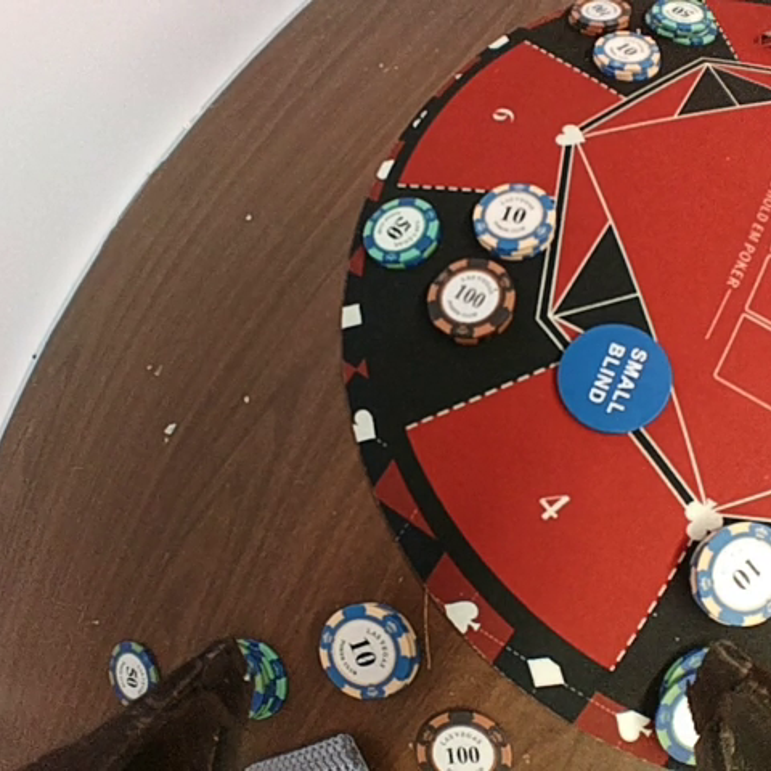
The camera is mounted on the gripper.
gap fingertips the blue button:
15.9 centimeters
